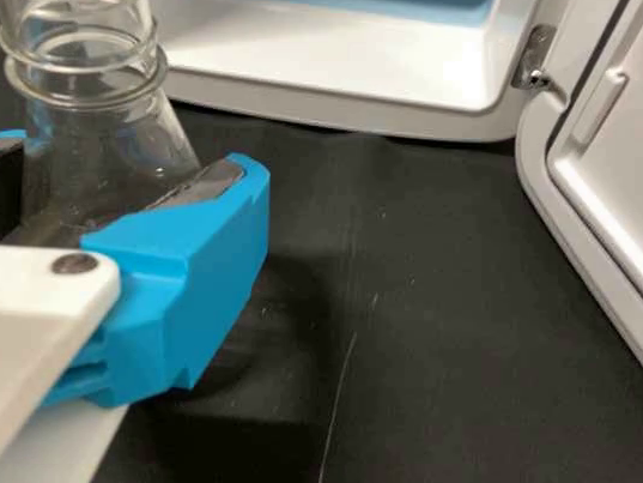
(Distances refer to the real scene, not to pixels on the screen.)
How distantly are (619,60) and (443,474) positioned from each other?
7.41 inches

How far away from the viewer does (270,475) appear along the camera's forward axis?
7.62 inches

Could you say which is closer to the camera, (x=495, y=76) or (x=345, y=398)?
(x=345, y=398)

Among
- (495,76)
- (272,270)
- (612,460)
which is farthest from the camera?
(495,76)

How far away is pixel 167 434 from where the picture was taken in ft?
0.660

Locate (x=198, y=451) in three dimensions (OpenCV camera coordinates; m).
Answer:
(-0.047, 0.080, 0.198)

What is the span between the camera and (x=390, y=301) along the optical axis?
24.7 cm

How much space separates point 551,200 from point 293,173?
14.1cm

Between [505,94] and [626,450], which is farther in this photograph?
[505,94]

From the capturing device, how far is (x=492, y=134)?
0.313 meters

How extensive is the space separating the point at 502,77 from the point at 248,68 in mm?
147

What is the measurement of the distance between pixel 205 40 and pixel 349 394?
0.238 meters

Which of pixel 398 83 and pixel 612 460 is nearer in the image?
pixel 612 460

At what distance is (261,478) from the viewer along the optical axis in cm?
19.2

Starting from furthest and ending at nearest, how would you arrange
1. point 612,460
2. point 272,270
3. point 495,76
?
point 495,76 → point 272,270 → point 612,460

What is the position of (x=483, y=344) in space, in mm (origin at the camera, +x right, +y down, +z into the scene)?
(73, 47, 235)

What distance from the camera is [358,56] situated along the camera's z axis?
329 millimetres

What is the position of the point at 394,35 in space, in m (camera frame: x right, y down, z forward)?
(0.047, -0.134, 0.343)

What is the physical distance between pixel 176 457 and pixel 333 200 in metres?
0.149

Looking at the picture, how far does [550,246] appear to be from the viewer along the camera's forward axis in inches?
10.76

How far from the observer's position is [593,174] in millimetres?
256

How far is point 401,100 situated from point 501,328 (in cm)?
14.3

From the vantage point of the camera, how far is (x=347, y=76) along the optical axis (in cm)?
31.6
